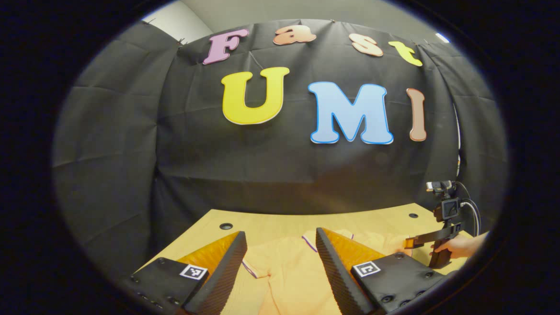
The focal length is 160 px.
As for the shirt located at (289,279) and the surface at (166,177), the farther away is the surface at (166,177).
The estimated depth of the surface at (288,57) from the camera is 65.1 cm.
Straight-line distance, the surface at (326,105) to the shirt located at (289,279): 74.7 cm.
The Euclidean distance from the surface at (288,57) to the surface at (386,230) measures 103.6 cm.
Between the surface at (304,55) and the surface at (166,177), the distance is 115.3 cm.
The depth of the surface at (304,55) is 63.7 cm.
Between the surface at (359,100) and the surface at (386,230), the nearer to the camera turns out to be the surface at (386,230).
